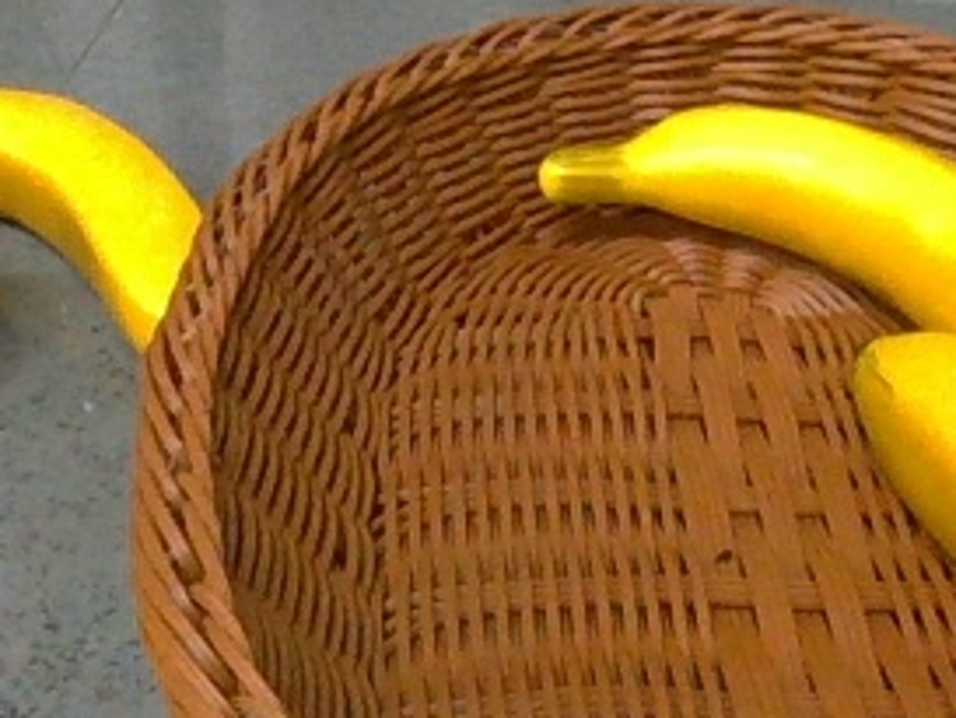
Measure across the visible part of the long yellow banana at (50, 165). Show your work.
Physical span: about 4.2 cm
Edges: (11, 219), (92, 109)
Span in pixels = sqrt((92 - 11)^2 + (219 - 109)^2) = 137 px
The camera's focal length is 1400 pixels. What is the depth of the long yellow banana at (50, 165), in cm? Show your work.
Depth = focal length * physical span / span in pixels = 1400 * 4.2 / 137 = 42.9 cm
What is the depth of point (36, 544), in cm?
32.0
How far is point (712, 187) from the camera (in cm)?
38.8
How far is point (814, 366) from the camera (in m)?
0.360
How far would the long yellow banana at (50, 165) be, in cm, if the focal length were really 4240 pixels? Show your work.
Depth = focal length * physical span / span in pixels = 4240 * 4.2 / 137 = 130.0 cm
